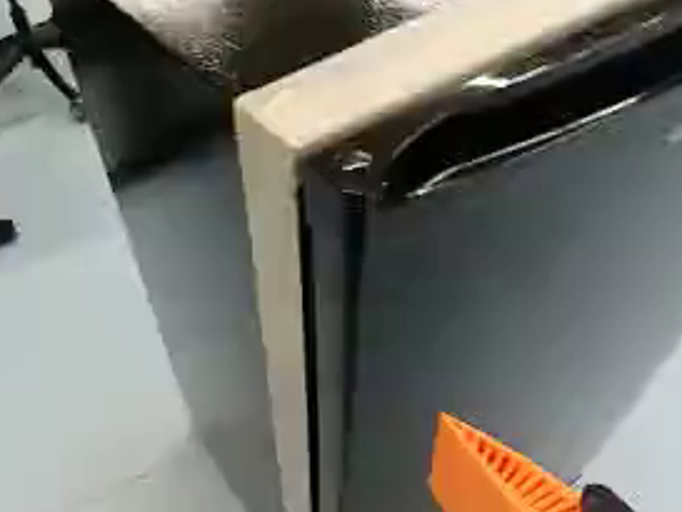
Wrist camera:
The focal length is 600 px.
The range from the camera to the recessed grip @ (508, 126) is 28cm.
Looking through the camera, the point at (21, 383) is about 105cm away.
The point at (473, 350) sits 38cm from the camera.
Along the optical axis, the point at (178, 348) is offset behind the point at (163, 203) by 25cm.
The distance from the recessed grip @ (508, 126) to the point at (178, 348) is 54cm.
As far as I can tell, the point at (468, 395) is 42cm from the camera.
The point at (181, 196) sits 42cm from the camera.
